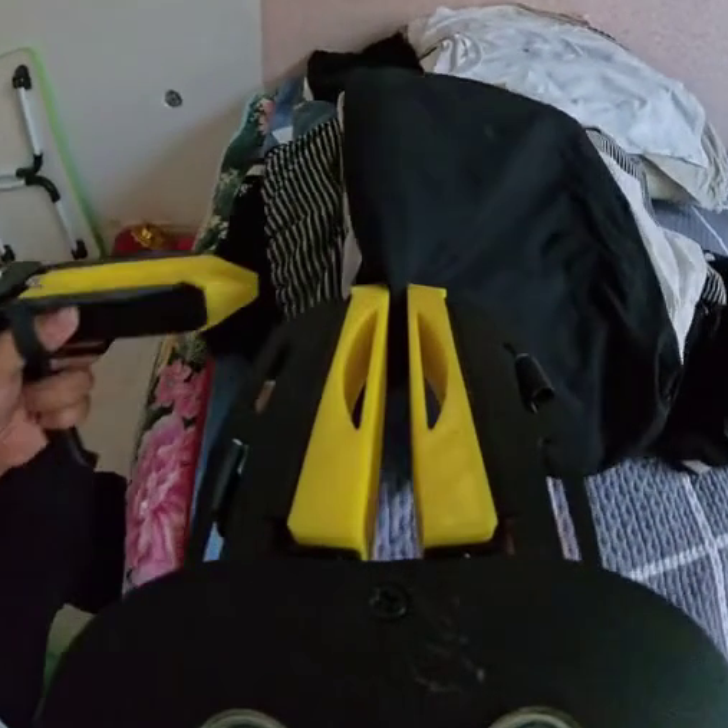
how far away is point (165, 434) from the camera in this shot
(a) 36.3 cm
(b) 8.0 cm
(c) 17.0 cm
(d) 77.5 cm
(a) 36.3 cm
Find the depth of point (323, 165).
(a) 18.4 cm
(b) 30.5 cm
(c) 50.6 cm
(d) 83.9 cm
(b) 30.5 cm
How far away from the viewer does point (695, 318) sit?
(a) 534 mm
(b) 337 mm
(b) 337 mm
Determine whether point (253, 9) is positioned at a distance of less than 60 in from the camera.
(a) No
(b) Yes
(b) Yes
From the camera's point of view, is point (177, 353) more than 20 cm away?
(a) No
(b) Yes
(b) Yes
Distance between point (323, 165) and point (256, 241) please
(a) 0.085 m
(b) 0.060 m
(a) 0.085 m
